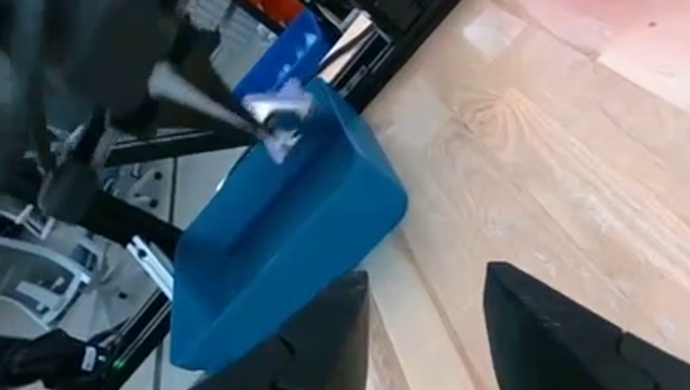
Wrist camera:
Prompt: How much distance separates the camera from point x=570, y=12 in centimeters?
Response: 40.7

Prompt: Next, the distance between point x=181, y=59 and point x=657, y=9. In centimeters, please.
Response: 30.1

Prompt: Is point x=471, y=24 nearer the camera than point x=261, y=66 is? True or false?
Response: true

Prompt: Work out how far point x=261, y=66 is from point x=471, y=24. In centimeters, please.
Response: 207.5

